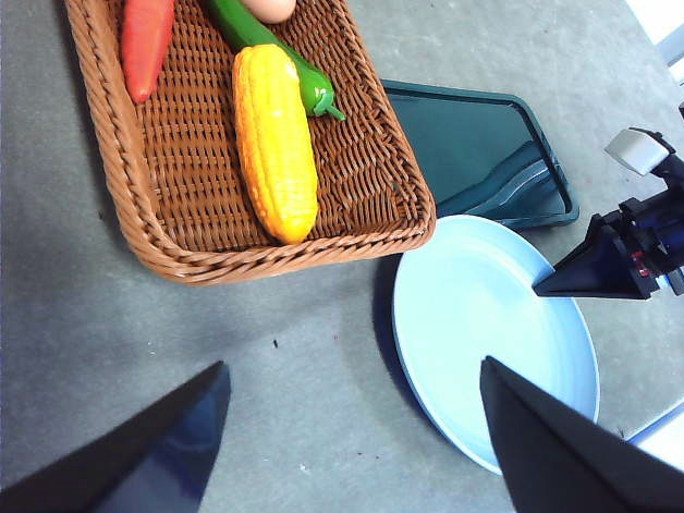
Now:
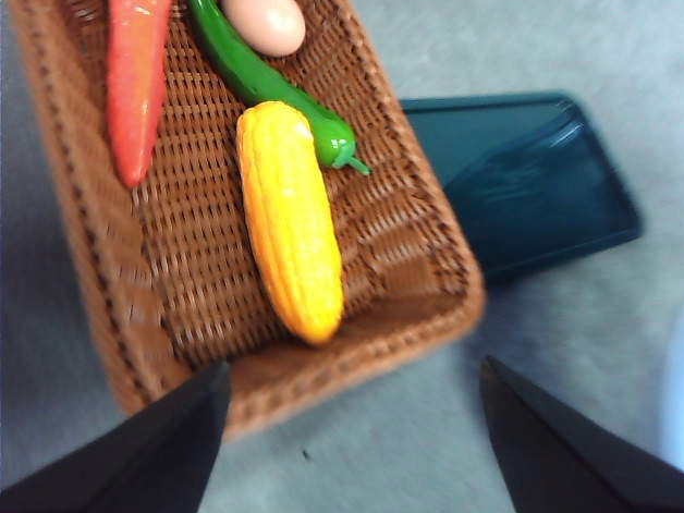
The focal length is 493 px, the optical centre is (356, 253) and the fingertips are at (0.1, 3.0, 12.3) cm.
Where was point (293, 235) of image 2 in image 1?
[280, 148]
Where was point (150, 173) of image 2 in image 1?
[154, 97]
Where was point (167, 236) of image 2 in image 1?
[165, 148]
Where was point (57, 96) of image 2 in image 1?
[91, 7]
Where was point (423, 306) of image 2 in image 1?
[386, 228]
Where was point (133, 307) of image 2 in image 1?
[142, 175]
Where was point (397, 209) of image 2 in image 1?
[367, 152]
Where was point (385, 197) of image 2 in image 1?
[357, 142]
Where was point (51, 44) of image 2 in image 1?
out of view
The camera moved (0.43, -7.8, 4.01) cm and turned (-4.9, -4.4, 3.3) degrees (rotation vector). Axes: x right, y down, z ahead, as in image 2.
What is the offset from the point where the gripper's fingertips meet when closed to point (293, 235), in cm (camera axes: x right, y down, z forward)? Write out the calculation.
Same point in image 1: (280, 148)
Lens distortion: small
With the camera's turn undone = (280, 148) rotated by (4.9, 4.4, -3.3) degrees = (310, 108)
Disparity in y = 108 - 235 = -127 px
Pixels from centre = 108 - 253 = -145 px
Depth = (focal length * move down - pixels from centre * move ahead) / disparity = (493 * (-7.8) - (-145) * 4.01) / (-127) = (-3845.4 - (-581.45)) / (-127) = -3263.95 / (-127) = 25.7 cm
Right of the camera = (x - centre x) * depth / focal length = (293 - 356) * 25.7 / 493 = -3.3 cm
Down from the camera = (y - centre y) * depth / focal length = (235 - 253) * 25.7 / 493 = -0.9 cm
From the fingertips = (right, down, depth) - fingertips = (-3.3, -0.9, 25.7) - (0.1, 3.0, 12.3) = (-3.4, -3.9, 13.4) cm
If I closed now, would that point be between the fingertips? no
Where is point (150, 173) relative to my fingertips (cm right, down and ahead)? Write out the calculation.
Same point in image 1: (154, 97)
Lens distortion: small
With the camera's turn undone = (154, 97) rotated by (4.9, 4.4, -3.3) degrees = (182, 66)
Disparity in y = 66 - 173 = -107 px
Pixels from centre = 66 - 253 = -187 px
Depth = (focal length * move down - pixels from centre * move ahead) / disparity = (493 * (-7.8) - (-187) * 4.01) / (-107) = (-3845.4 - (-749.87)) / (-107) = -3095.53 / (-107) = 28.9 cm
Right of the camera = (x - centre x) * depth / focal length = (150 - 356) * 28.9 / 493 = -12.1 cm
Down from the camera = (y - centre y) * depth / focal length = (173 - 253) * 28.9 / 493 = -4.7 cm
From the fingertips = (right, down, depth) - fingertips = (-12.1, -4.7, 28.9) - (0.1, 3.0, 12.3) = (-12.2, -7.7, 16.6) cm
If I closed now, would that point be between the fingertips? no
